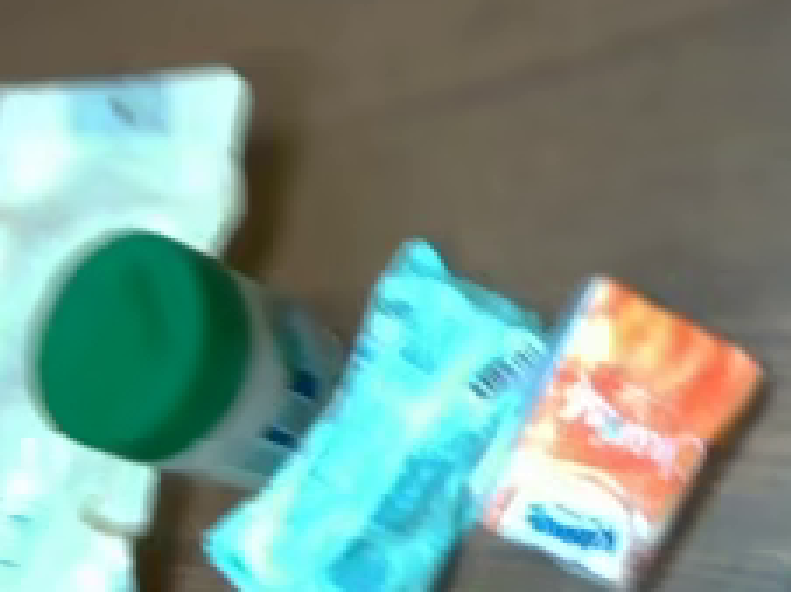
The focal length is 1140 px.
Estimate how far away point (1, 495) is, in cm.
40.9
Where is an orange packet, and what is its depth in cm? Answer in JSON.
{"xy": [649, 387], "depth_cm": 30.4}
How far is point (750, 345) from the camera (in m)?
0.33
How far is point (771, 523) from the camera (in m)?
0.32
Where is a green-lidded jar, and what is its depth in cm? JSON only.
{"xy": [183, 362], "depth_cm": 31.5}
